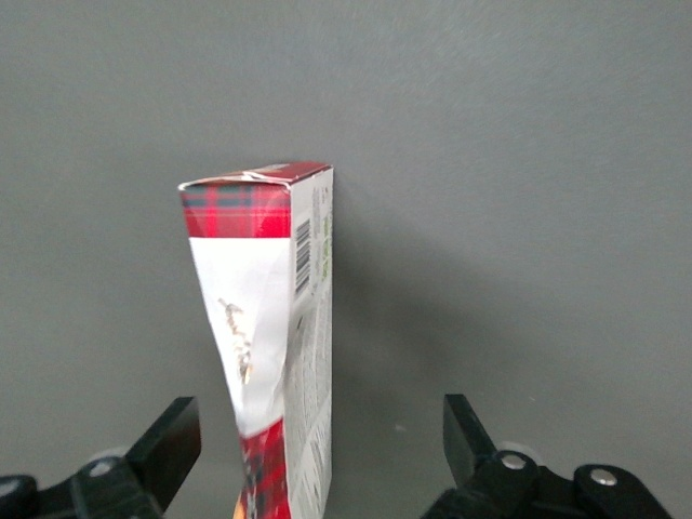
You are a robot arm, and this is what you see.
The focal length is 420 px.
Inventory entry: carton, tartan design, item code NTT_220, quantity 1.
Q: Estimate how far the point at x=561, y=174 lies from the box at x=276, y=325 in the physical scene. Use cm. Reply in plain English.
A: Approximately 17.0 cm.
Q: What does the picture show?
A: A white carton with red tartan patterning sits against a plain grey surface, with two black gripper fingers at the bottom edge of the view.
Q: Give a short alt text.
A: A tartan-trimmed carton in front of a robot gripper on a grey background.
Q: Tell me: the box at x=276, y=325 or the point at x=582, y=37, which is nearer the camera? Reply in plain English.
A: That's the box at x=276, y=325.
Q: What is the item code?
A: The item code is NTT_220.
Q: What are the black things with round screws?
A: They are the fingers of the gripper.
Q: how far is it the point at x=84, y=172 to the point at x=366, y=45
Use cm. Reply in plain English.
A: Best guess: 18.7 cm.
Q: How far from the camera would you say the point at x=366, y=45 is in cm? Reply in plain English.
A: 21.8 cm.
